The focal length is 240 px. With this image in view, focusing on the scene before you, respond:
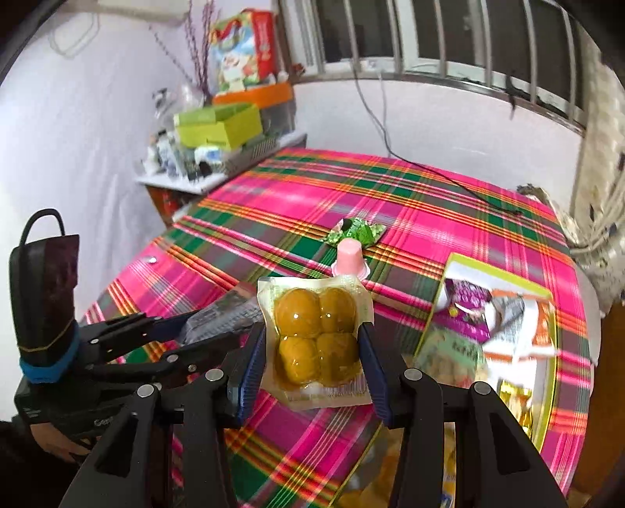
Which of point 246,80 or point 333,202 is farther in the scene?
point 246,80

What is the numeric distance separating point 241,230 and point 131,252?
3.552 ft

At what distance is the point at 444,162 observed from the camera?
0.617m

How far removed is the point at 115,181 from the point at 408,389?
1.336 m

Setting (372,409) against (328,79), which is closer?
(372,409)

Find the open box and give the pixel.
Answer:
[547,291]

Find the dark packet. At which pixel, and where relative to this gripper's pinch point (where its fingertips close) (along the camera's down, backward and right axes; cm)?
[222, 312], offset (0.0, -4.6, -7.0)

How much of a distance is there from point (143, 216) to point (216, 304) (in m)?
1.208

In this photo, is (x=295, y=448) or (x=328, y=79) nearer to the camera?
(x=295, y=448)

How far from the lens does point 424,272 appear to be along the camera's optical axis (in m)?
0.274

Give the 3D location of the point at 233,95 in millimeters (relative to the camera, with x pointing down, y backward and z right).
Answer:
(-575, -633, -266)

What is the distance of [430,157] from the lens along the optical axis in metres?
0.638

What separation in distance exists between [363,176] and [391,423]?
1.577 feet

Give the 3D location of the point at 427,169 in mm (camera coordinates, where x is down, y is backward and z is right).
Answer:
(-219, -471, 263)

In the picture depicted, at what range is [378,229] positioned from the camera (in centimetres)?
31.8

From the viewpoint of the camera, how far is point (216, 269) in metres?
0.329

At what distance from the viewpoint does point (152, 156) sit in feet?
2.738

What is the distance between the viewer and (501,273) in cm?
21.3

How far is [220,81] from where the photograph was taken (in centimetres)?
63.5
